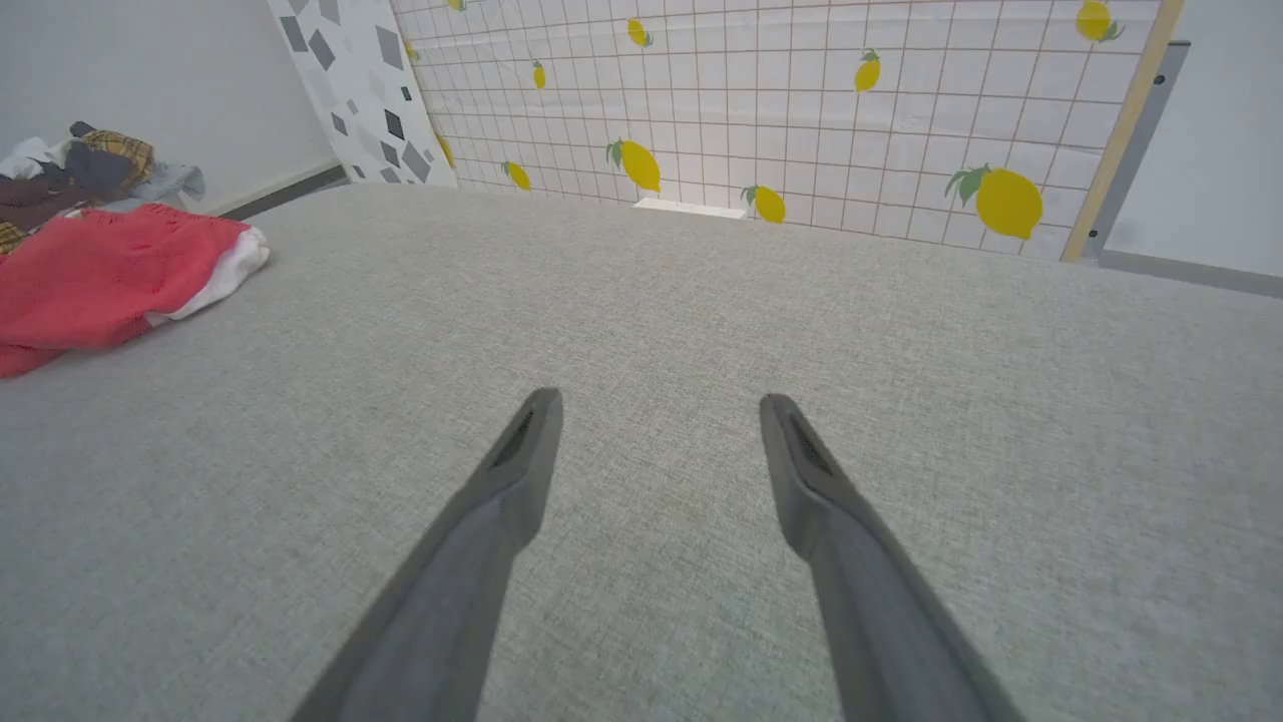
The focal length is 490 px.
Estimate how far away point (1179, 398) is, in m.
0.165
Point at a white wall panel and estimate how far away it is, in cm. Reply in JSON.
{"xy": [801, 90], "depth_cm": 64.3}
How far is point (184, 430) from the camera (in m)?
0.223
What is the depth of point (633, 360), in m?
0.214
